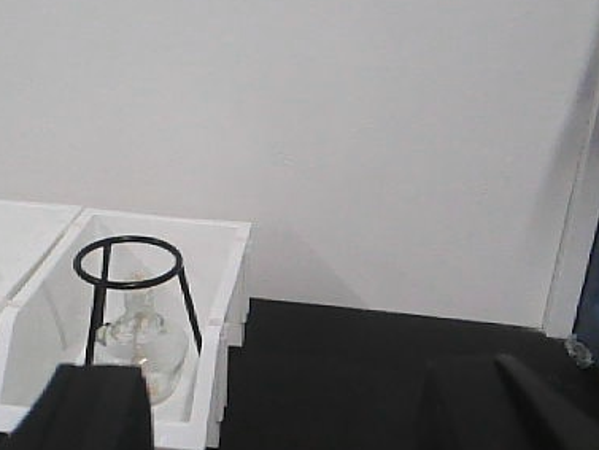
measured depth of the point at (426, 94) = 70.5 cm
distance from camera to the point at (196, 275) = 71.4 cm
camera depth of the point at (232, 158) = 74.6 cm
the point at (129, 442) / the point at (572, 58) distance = 65.9 cm
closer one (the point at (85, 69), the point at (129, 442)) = the point at (129, 442)
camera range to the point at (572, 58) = 68.1 cm
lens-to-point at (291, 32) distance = 69.2 cm
